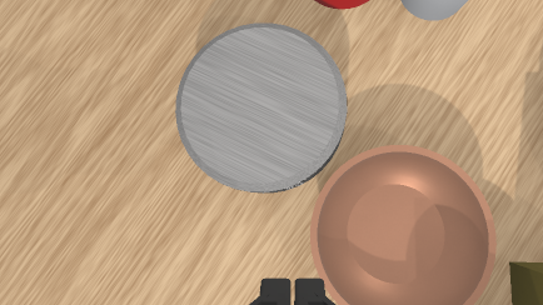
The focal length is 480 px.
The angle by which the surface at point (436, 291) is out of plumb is 44 deg.
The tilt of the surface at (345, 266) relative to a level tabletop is 43 deg.
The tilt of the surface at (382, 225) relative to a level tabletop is 0 deg.
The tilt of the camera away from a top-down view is 9 deg.
